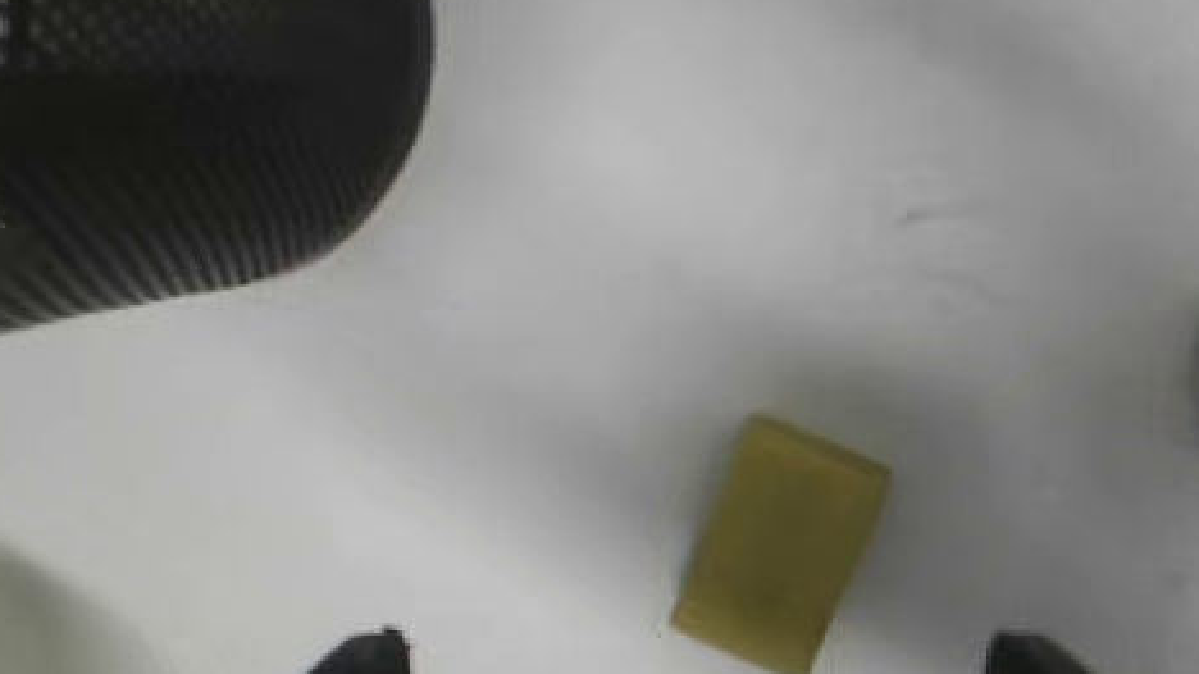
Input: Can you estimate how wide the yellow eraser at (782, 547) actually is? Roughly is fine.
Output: About 2 cm
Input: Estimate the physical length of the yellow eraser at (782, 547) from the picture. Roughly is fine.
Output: About 3 cm
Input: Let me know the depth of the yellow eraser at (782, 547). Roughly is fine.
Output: About 19 cm
